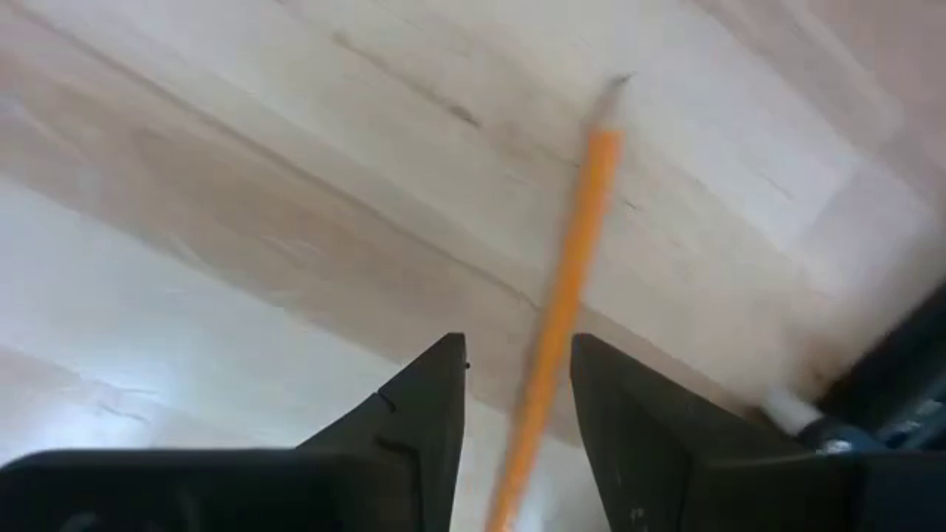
Prompt: To help someone find the orange pencil @ 562,319, should I tell them to look left of the small white fitting @ 793,407 in the image?
Response: Yes.

Prompt: Would panning the wrist camera slightly left bring the small white fitting @ 793,407 nearer the image centre?
Response: No.

